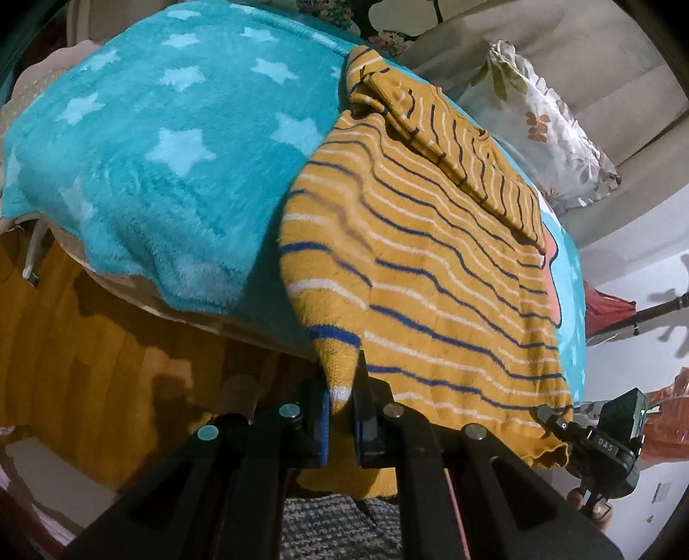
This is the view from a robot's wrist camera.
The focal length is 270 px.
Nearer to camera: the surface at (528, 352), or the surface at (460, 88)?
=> The surface at (528, 352)
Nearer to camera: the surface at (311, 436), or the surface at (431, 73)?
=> The surface at (311, 436)
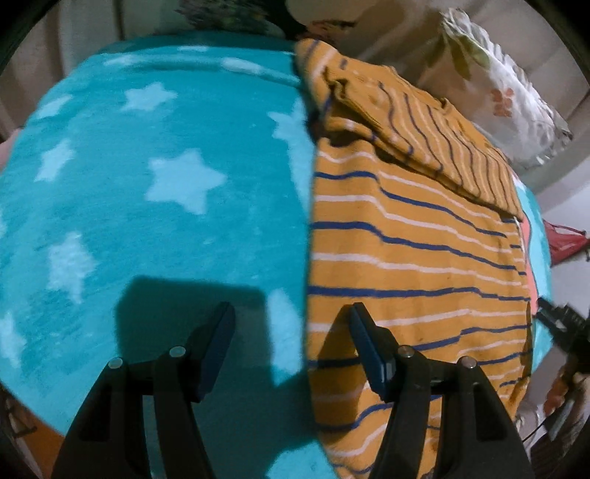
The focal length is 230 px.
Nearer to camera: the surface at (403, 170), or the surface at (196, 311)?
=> The surface at (196, 311)
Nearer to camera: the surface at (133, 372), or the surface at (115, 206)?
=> The surface at (133, 372)
